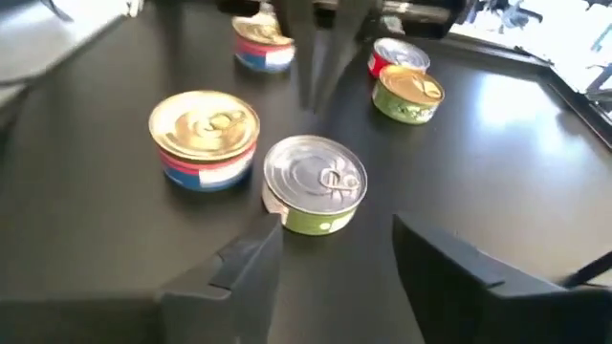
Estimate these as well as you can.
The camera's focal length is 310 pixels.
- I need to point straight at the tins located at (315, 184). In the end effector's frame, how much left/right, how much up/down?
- left 0.3 in, down 1.3 in
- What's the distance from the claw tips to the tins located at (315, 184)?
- about 4.9 in
